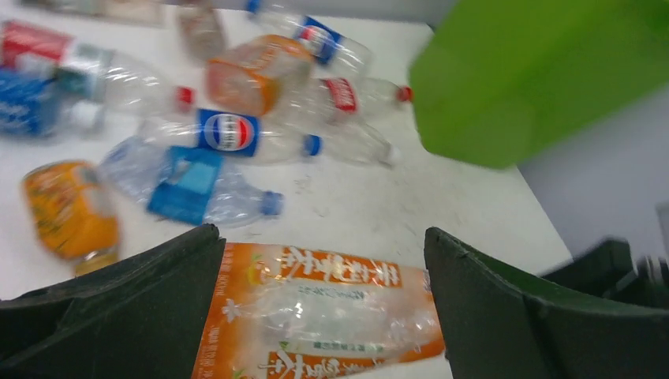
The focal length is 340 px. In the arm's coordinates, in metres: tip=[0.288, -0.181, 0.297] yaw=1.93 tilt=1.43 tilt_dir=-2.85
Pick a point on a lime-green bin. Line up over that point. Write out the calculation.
Lime-green bin: pixel (528, 66)
Where the gripper would land: (218, 327)
Offset right in the picture ≈ 0.312 m
Offset up in the picture ≈ 0.318 m
Picture right, in the arm's axes = (cos(yaw), sin(yaw)) = (cos(1.93), sin(1.93)) = (-0.352, 0.936)
Picture up, in the arm's axes = (-sin(yaw), cos(yaw)) = (-0.936, -0.352)
Move = offset right × picture right + offset up × picture up = 0.312 × (-0.352, 0.936) + 0.318 × (-0.936, -0.352) = (-0.407, 0.180) m
New position = tip + move = (0.288, -0.181) + (-0.407, 0.180) = (-0.119, -0.001) m
Distance to move = √((-0.407)² + 0.180²) = 0.445 m
Already lined up (within 0.02 m)? 0.445 ≥ 0.02, so no
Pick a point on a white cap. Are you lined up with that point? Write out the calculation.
White cap: pixel (87, 112)
Where the gripper would land: (218, 327)
Offset right in the picture ≈ -0.184 m
Offset up in the picture ≈ 0.203 m
Picture right, in the arm's axes = (cos(yaw), sin(yaw)) = (cos(1.93), sin(1.93)) = (-0.352, 0.936)
Picture up, in the arm's axes = (-sin(yaw), cos(yaw)) = (-0.936, -0.352)
Move = offset right × picture right + offset up × picture up = -0.184 × (-0.352, 0.936) + 0.203 × (-0.936, -0.352) = (-0.125, -0.244) m
New position = tip + move = (0.288, -0.181) + (-0.125, -0.244) = (0.163, -0.425) m
Distance to move = √((-0.125)² + (-0.244)²) = 0.274 m
Lined up (within 0.02 m)? 0.274 ≥ 0.02, so no
